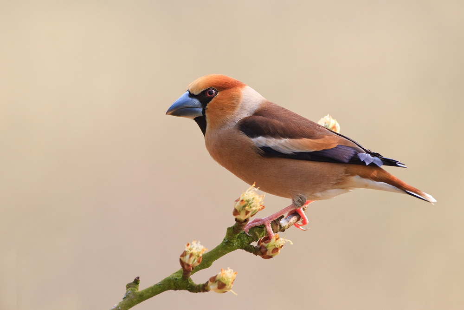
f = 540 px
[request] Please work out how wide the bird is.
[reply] The physical width of the bird comes out to 7.7 centimeters.
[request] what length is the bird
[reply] In the real world, the longest dimension of the bird is about 16.3 centimeters.
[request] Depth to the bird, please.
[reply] Along the camera's viewing axis, the bird is 31.8 centimeters out.
